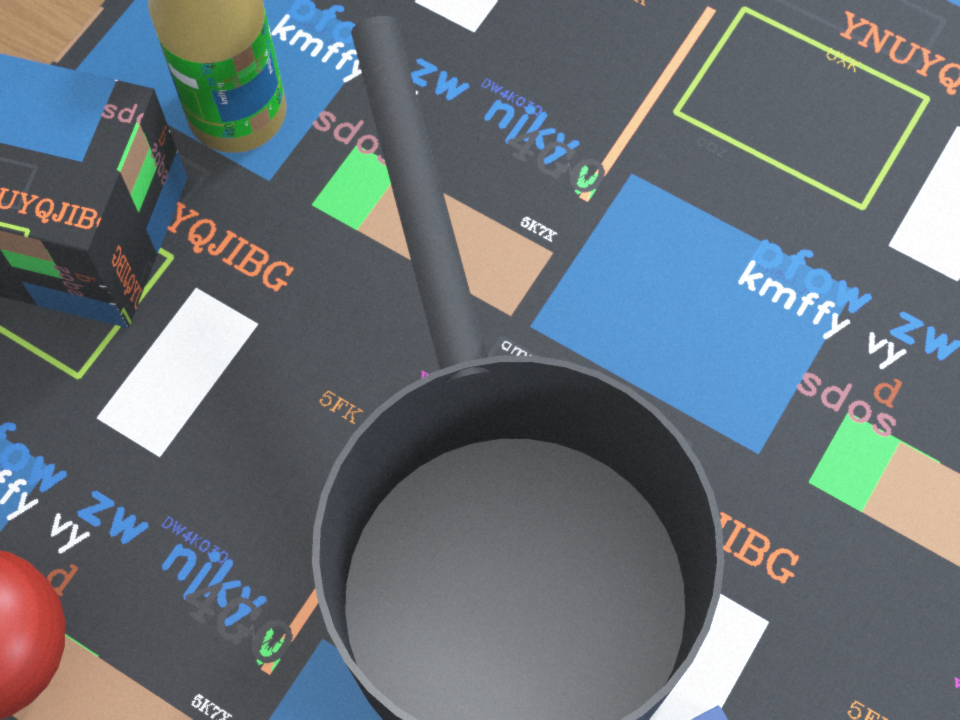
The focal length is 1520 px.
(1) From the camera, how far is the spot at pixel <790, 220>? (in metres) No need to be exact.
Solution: 0.79
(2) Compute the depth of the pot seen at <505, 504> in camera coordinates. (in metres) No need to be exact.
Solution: 0.73
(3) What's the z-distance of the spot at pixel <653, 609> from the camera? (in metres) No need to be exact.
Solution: 0.71
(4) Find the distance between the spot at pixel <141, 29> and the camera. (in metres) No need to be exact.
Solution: 0.84
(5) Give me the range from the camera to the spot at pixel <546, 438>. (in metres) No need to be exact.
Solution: 0.74
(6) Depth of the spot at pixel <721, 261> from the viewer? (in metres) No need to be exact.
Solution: 0.78
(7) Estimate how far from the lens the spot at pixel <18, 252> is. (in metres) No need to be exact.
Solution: 0.72
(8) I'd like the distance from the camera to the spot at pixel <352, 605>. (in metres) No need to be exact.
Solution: 0.71
